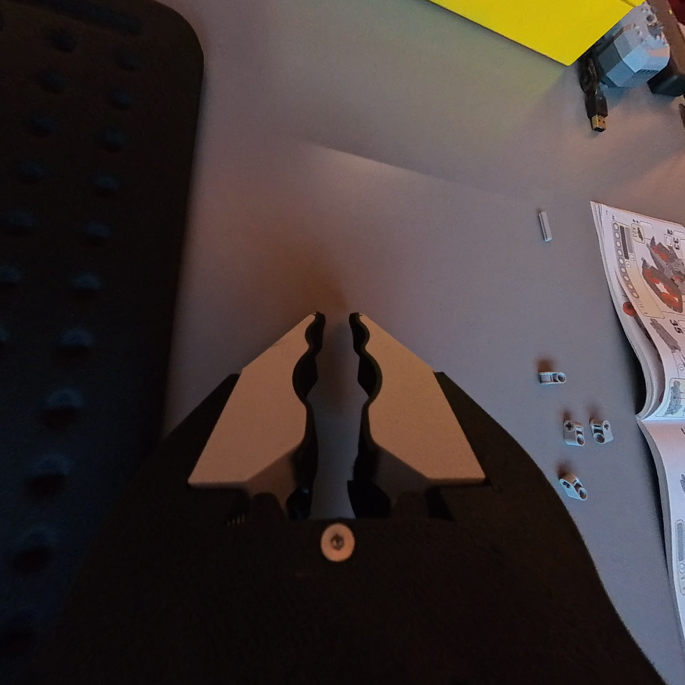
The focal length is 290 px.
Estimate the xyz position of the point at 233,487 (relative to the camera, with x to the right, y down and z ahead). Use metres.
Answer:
(-0.024, 0.032, 0.063)

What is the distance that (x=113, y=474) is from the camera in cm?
10.1

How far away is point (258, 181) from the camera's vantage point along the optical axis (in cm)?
16.0

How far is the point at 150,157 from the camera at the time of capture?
126mm

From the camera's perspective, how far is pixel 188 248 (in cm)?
14.2

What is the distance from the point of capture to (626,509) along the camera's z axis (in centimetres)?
19.5

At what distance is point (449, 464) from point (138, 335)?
0.119 m

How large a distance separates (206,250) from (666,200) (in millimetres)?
433

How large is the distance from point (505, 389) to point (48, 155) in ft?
0.830

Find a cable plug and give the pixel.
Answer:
(598, 122)

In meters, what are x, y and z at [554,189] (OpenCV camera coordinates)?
(0.176, -0.127, 0.239)

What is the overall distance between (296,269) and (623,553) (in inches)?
10.80

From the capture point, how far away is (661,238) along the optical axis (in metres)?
0.271

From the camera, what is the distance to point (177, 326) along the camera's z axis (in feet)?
0.439

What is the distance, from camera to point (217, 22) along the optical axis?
171mm

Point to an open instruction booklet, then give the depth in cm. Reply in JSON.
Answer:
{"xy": [637, 296], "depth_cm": 23.3}

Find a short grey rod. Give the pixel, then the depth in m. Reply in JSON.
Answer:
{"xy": [544, 226], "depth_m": 0.222}

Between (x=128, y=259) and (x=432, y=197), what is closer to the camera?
(x=128, y=259)

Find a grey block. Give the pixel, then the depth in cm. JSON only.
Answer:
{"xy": [626, 63], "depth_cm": 27.1}

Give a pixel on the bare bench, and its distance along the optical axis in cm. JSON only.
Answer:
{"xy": [407, 185], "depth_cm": 19.2}

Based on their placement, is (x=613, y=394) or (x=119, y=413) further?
(x=613, y=394)

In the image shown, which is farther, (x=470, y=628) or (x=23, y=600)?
(x=23, y=600)
